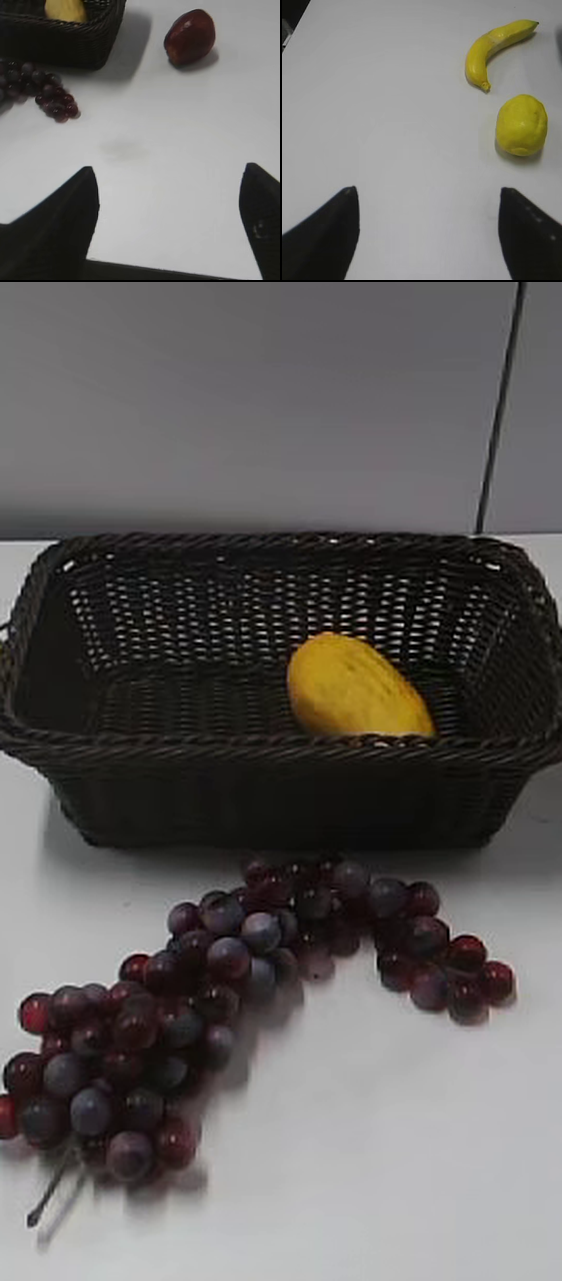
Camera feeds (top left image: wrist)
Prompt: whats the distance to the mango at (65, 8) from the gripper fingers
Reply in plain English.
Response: Straight-line range from the fingertips to the mango at (65, 8): 417 mm.

